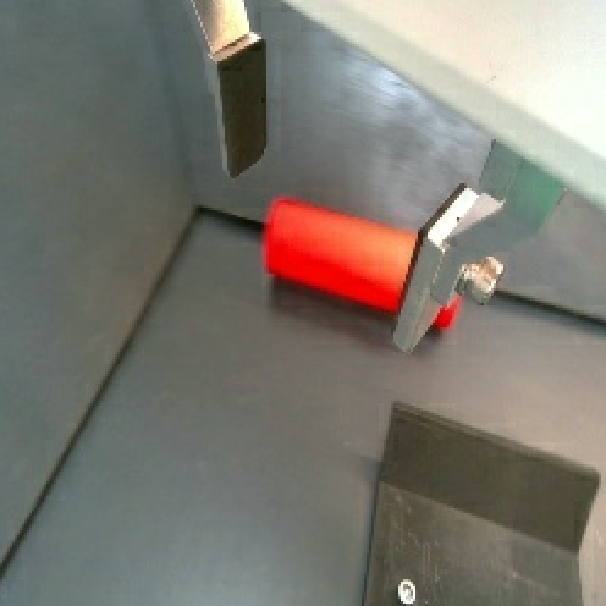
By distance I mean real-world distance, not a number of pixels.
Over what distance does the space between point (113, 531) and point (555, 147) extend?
0.268 metres

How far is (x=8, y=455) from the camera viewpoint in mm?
228

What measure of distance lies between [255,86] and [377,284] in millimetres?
163

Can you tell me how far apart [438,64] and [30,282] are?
0.910 feet

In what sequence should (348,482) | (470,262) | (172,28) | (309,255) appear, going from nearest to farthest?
(470,262)
(348,482)
(309,255)
(172,28)

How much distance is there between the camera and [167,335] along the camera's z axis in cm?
30.6

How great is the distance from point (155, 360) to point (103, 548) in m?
0.103

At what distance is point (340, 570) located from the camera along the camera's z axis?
0.751ft

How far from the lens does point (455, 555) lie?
0.228 metres

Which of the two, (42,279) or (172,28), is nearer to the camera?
(42,279)

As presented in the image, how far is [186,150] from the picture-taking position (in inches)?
14.40

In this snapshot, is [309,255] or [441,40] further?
[309,255]

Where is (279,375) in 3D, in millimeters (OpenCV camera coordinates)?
(-18, 41, 292)

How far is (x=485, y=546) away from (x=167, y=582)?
7.54 inches

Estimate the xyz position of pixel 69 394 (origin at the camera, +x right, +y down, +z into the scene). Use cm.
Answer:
(-16.2, 4.8, 25.9)

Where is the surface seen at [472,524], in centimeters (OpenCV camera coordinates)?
(10.5, 10.3, 23.6)

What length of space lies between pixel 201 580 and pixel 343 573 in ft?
0.279

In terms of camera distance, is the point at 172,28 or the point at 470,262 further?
the point at 172,28

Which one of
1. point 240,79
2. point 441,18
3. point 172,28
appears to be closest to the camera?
point 441,18

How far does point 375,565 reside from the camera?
0.736 feet

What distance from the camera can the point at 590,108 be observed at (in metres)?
0.057

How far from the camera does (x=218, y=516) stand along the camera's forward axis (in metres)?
0.242

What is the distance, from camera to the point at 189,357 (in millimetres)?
297
